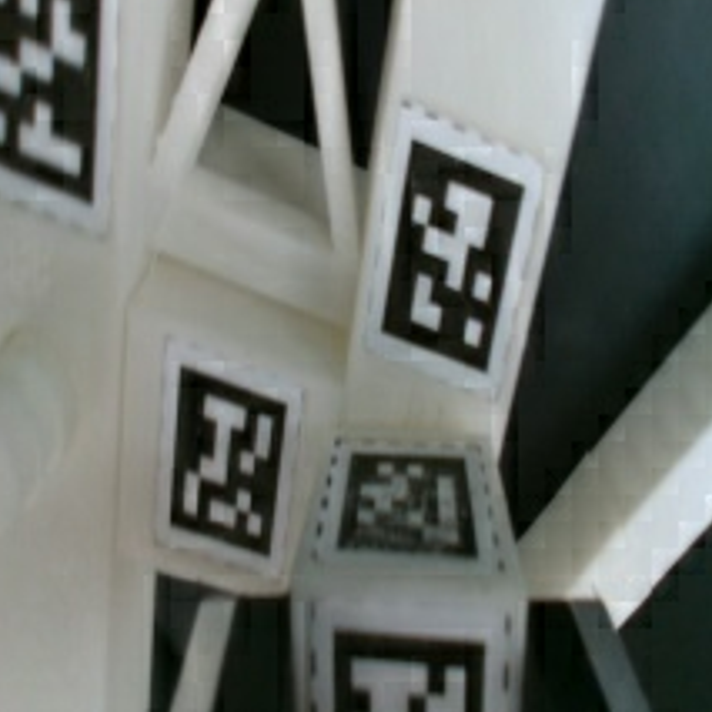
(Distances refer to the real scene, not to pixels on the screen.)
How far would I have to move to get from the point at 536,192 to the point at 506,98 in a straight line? about 1.1 cm
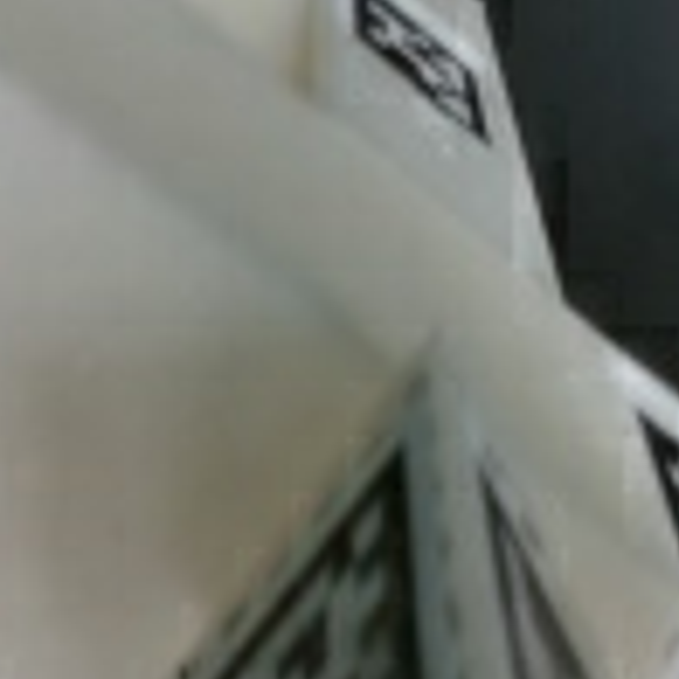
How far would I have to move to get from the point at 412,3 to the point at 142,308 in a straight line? about 7.9 cm
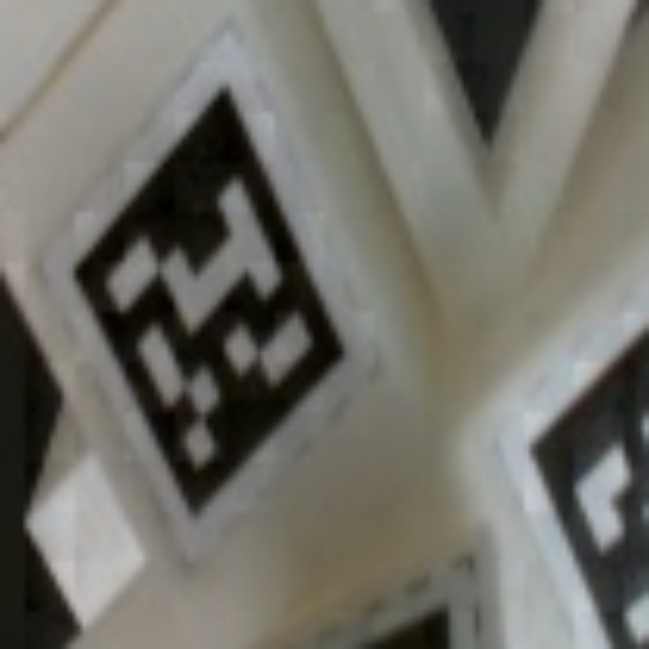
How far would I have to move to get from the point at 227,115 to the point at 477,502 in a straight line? about 3.5 cm
